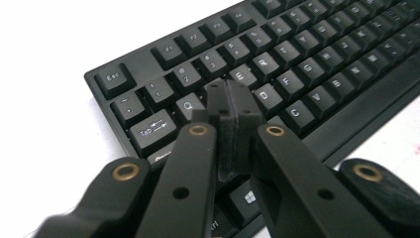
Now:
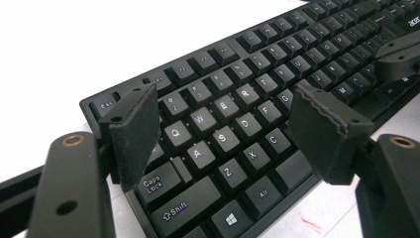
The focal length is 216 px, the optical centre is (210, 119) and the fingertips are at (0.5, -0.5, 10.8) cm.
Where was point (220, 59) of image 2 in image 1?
[235, 25]
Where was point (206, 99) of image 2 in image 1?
[220, 69]
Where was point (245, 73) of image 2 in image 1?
[263, 41]
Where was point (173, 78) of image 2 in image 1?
[184, 47]
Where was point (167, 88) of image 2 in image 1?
[178, 58]
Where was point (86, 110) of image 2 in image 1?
[92, 83]
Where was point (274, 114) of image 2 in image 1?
[296, 85]
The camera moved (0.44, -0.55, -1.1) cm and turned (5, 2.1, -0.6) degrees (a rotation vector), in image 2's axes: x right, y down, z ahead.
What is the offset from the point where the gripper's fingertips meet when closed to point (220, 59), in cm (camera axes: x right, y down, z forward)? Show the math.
Same point in image 1: (235, 25)
Lens distortion: small
Without the rotation = (235, 25) rotated by (-5, -2.1, 0.6) degrees = (227, 47)
Shift in y = 47 − 59 = -12 px
Pixels from centre = 47 − 119 = -72 px
Depth = (focal length × move down − pixels from centre × move ahead) ÷ shift = (216 × (-0.55) − (-72) × (-1.1)) ÷ (-12) = (-118.8 − 79.2) ÷ (-12) = -198 ÷ (-12) = 16.5 cm
Right of the camera = (x − centre x) × depth ÷ focal length = (220 − 210) × 16.5 ÷ 216 = 0.8 cm
Down from the camera = (y − centre y) × depth ÷ focal length = (59 − 119) × 16.5 ÷ 216 = -4.6 cm
From the fingertips = (right, down, depth) − fingertips = (0.8, -4.6, 16.5) − (0.5, -0.5, 10.8) = (0.3, -4.1, 5.7) cm
Between the fingers? no
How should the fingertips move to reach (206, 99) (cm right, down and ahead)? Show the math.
Same point in image 1: (220, 69)
Lens distortion: small
Without the rotation = (220, 69) rotated by (-5, -2.1, 0.6) degrees = (212, 89)
Shift in y = 89 − 99 = -10 px
Pixels from centre = 89 − 119 = -30 px
Depth = (focal length × move down − pixels from centre × move ahead) ÷ shift = (216 × (-0.55) − (-30) × (-1.1)) ÷ (-10) = (-118.8 − 33) ÷ (-10) = -151.8 ÷ (-10) = 15.2 cm
Right of the camera = (x − centre x) × depth ÷ focal length = (206 − 210) × 15.2 ÷ 216 = -0.3 cm
Down from the camera = (y − centre y) × depth ÷ focal length = (99 − 119) × 15.2 ÷ 216 = -1.4 cm
From the fingertips = (right, down, depth) − fingertips = (-0.3, -1.4, 15.2) − (0.5, -0.5, 10.8) = (-0.8, -0.9, 4.4) cm
Between the fingers? no
